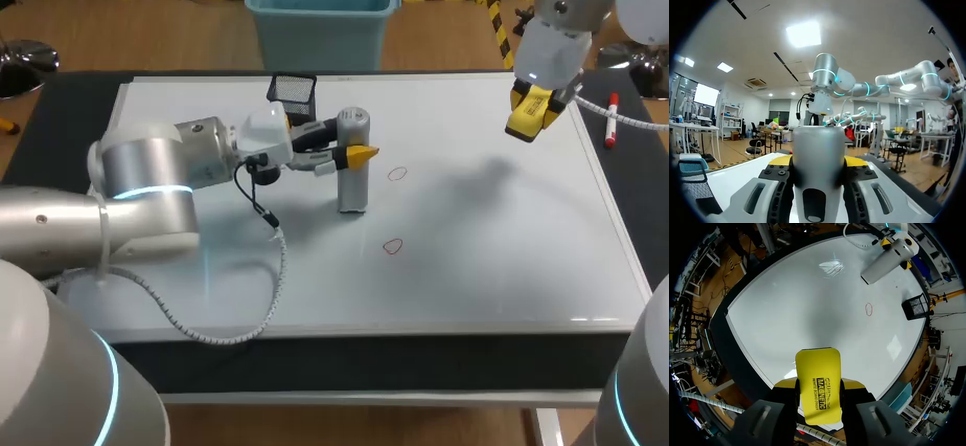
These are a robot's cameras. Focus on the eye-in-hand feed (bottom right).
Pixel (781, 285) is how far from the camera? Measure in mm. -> 232 millimetres
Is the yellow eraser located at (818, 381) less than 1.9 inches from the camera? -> no
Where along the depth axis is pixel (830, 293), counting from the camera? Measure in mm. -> 242 millimetres
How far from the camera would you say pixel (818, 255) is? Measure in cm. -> 24.2 centimetres
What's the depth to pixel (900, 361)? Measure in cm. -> 25.8 centimetres
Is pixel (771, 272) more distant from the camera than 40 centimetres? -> no
